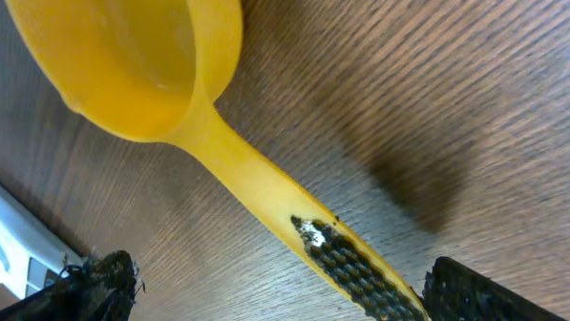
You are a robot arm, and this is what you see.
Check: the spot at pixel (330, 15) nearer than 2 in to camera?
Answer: No.
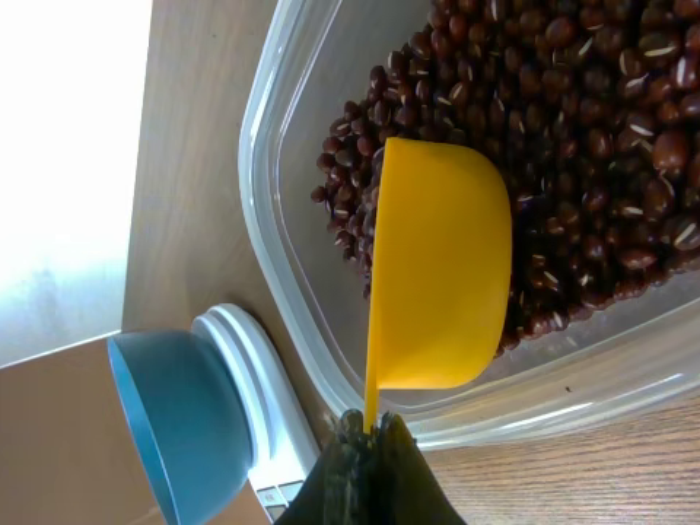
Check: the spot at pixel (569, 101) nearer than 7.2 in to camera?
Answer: Yes.
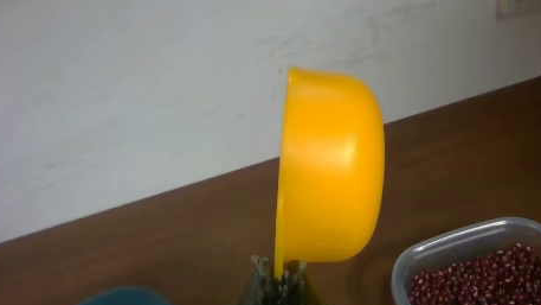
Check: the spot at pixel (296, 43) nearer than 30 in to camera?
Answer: Yes.
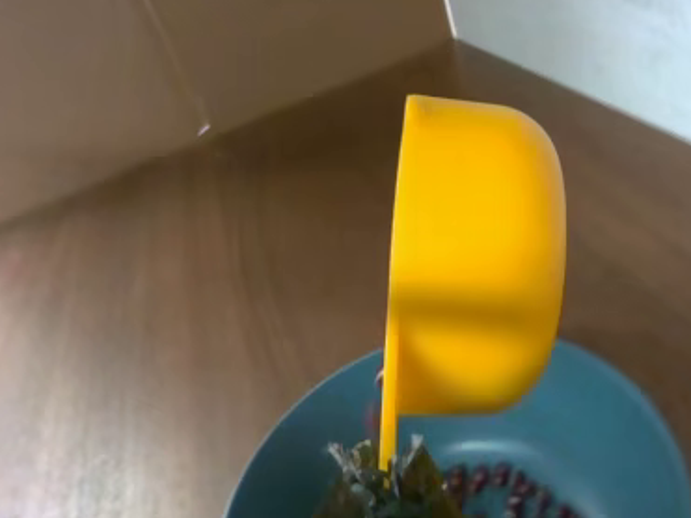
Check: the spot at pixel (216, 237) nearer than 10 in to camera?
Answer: No.
